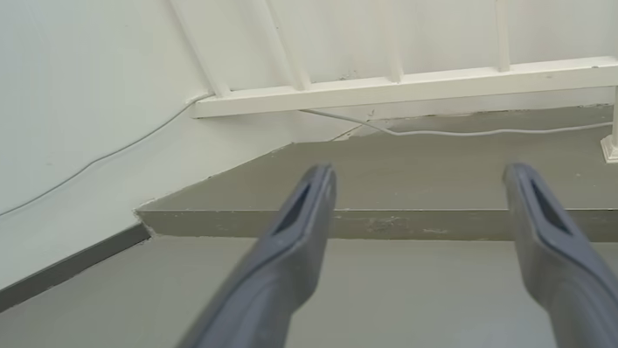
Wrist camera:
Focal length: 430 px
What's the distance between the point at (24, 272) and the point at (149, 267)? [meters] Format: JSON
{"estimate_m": 0.246}
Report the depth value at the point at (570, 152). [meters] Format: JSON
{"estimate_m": 0.683}
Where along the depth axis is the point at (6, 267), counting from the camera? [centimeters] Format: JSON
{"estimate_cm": 96.1}
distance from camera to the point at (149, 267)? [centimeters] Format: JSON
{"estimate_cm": 94.6}
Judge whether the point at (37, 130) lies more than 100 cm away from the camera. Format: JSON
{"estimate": false}
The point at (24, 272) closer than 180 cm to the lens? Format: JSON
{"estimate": true}
